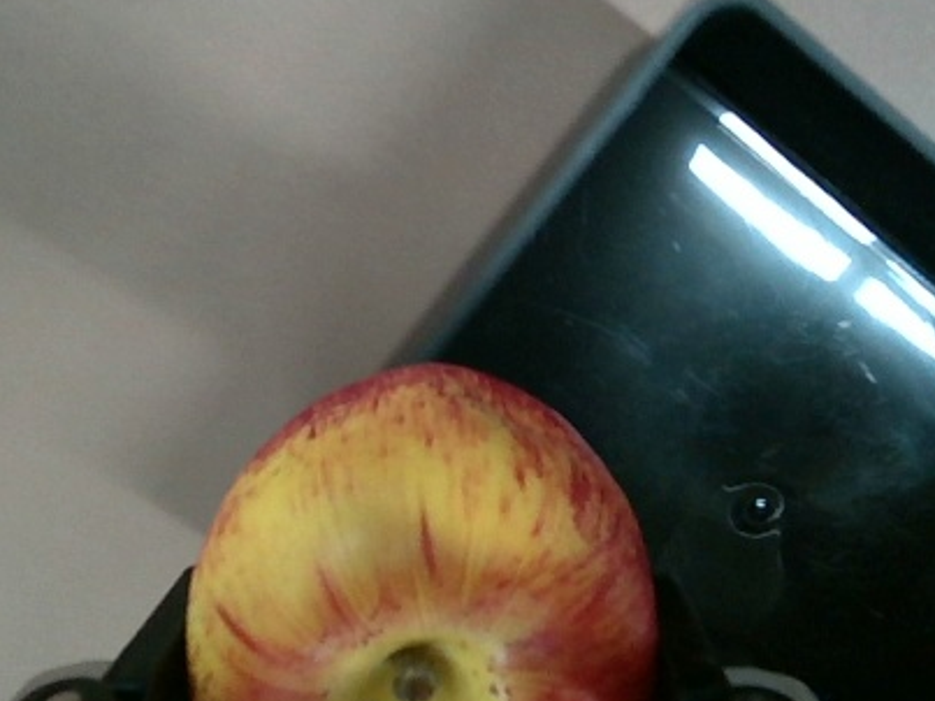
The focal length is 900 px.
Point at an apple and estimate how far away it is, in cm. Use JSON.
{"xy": [416, 639], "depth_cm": 12.5}
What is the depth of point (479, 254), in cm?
32.6
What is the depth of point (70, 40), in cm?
30.4
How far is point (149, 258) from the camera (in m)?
0.324
